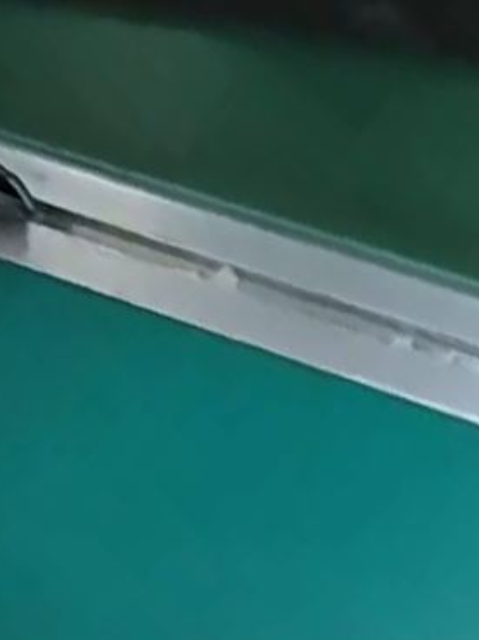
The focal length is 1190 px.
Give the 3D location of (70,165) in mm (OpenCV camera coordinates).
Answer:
(-55, -51, 390)

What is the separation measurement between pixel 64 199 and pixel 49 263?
2.2 cm

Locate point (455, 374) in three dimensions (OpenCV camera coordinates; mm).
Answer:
(67, 17, 364)

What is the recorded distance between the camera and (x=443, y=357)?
1.208 ft

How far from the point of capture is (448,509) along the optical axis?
384 millimetres

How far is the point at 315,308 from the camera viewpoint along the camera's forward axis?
0.381 m

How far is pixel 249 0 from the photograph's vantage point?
45.3cm

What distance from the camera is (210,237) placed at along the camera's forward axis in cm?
39.1

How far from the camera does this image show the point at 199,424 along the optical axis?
377 millimetres

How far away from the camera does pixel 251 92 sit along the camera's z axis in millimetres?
456

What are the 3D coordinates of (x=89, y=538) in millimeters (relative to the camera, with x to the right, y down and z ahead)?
(-47, 68, 372)

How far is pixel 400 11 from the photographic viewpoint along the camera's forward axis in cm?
43.6

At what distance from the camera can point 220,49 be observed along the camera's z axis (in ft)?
1.496
